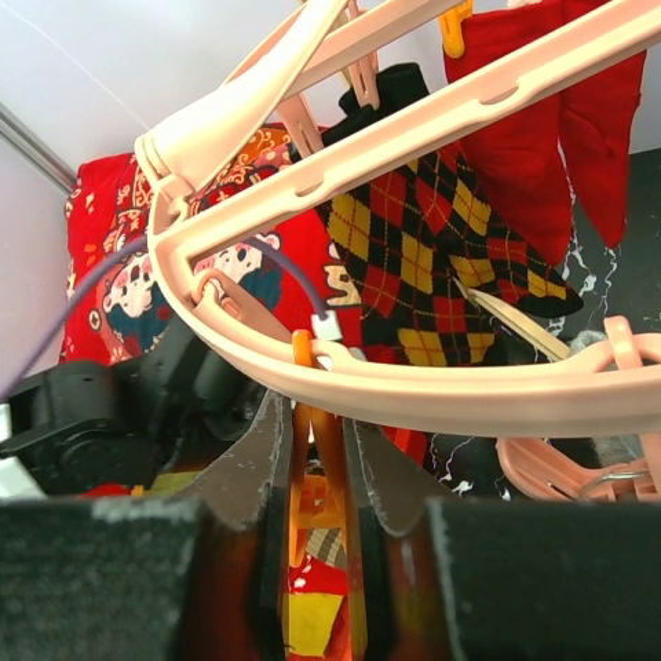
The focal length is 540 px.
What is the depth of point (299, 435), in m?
0.13
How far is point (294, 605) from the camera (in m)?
0.51
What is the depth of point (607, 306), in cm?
53.4
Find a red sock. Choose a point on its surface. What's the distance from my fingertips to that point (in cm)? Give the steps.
Where the fingertips would meet: pixel (322, 407), depth ≈ 14.9 cm
Red sock: pixel (601, 103), depth ≈ 35.0 cm
Forward = object depth - fingertip depth = 35.0 - 14.9 = 20.1 cm
Right of the fingertips ≈ 18.0 cm
Down from the fingertips ≈ -17.2 cm
Straight-line distance = sqrt(forward^2 + right^2 + down^2) = sqrt(20.1^2 + 18.0^2 + (-17.2)^2) = 32.0 cm
